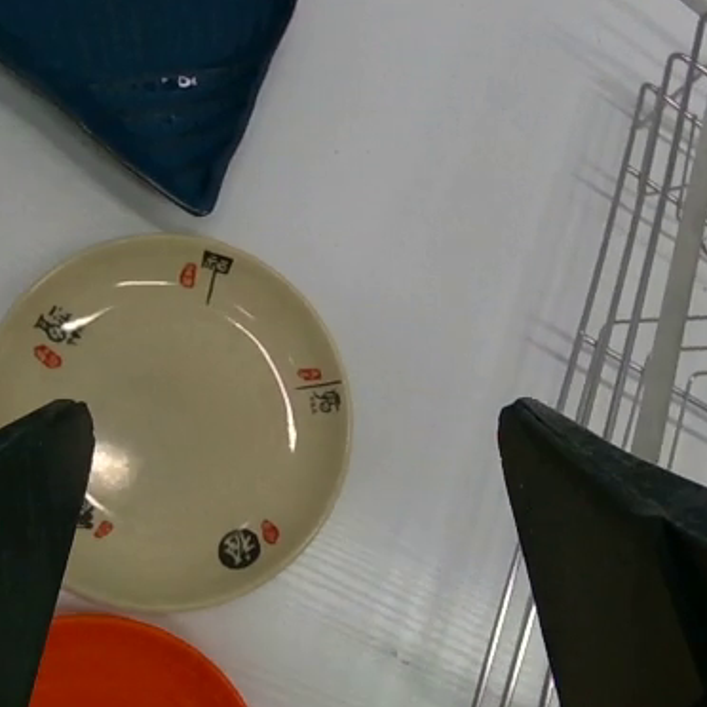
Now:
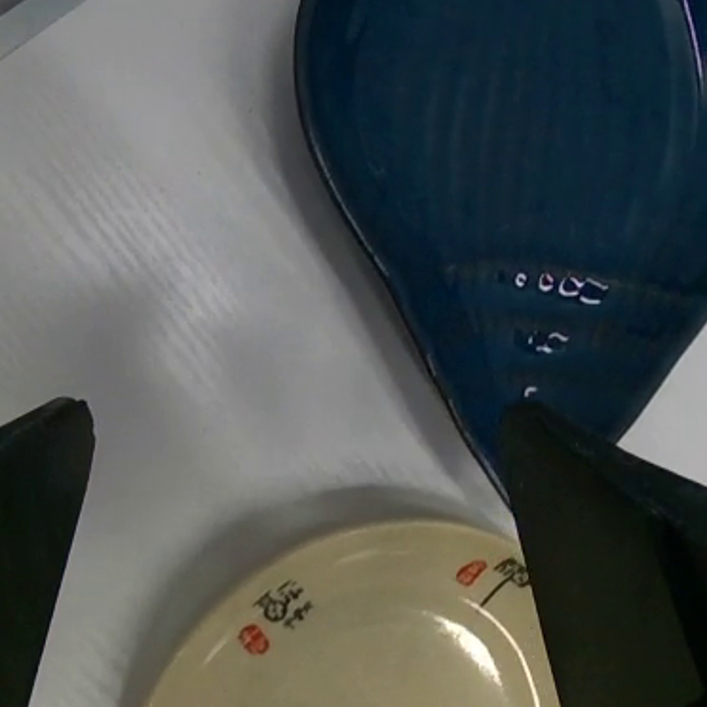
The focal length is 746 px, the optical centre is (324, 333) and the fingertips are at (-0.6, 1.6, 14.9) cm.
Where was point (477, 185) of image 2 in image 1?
[103, 40]
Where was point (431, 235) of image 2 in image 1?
[72, 68]
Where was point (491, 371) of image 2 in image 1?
[145, 146]
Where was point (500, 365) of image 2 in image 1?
[150, 141]
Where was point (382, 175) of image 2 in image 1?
[21, 35]
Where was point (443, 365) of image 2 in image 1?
[119, 149]
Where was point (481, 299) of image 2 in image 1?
[125, 102]
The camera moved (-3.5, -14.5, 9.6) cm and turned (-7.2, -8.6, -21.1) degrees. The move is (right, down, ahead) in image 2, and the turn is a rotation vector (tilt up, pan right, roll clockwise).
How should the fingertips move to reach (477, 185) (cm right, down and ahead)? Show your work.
Match in image 1: (103, 40)
Lens distortion: small
With the camera's turn undone = (103, 40) rotated by (7.2, 8.6, 21.1) degrees = (349, -108)
Parallax in y = -108 − 185 = -293 px
Pixels from centre = -108 − 333 = -441 px
Depth = (focal length × move down − pixels from centre × move ahead) ÷ parallax = (746 × (-14.5) − (-441) × 9.6) ÷ (-293) = (-10817 − (-4233.6)) ÷ (-293) = -6583.4 ÷ (-293) = 22.5 cm
Right of the camera = (x − centre x) × depth ÷ focal length = (477 − 324) × 22.5 ÷ 746 = 4.6 cm
Down from the camera = (y − centre y) × depth ÷ focal length = (185 − 333) × 22.5 ÷ 746 = -4.5 cm
Offset = (right, down, depth) − fingertips = (4.6, -4.5, 22.5) − (-0.6, 1.6, 14.9) = (5.2, -6.1, 7.6) cm
Between the fingers? no
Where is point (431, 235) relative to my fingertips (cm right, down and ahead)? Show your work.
Match in image 1: (72, 68)
Lens distortion: small
With the camera's turn undone = (72, 68) rotated by (7.2, 8.6, 21.1) degrees = (309, -88)
Parallax in y = -88 − 235 = -323 px
Pixels from centre = -88 − 333 = -421 px
Depth = (focal length × move down − pixels from centre × move ahead) ÷ parallax = (746 × (-14.5) − (-421) × 9.6) ÷ (-323) = (-10817 − (-4041.6)) ÷ (-323) = -6775.4 ÷ (-323) = 21.0 cm
Right of the camera = (x − centre x) × depth ÷ focal length = (431 − 324) × 21.0 ÷ 746 = 3.0 cm
Down from the camera = (y − centre y) × depth ÷ focal length = (235 − 333) × 21.0 ÷ 746 = -2.8 cm
Offset = (right, down, depth) − fingertips = (3.0, -2.8, 21.0) − (-0.6, 1.6, 14.9) = (3.6, -4.4, 6.1) cm
Between the fingers? no
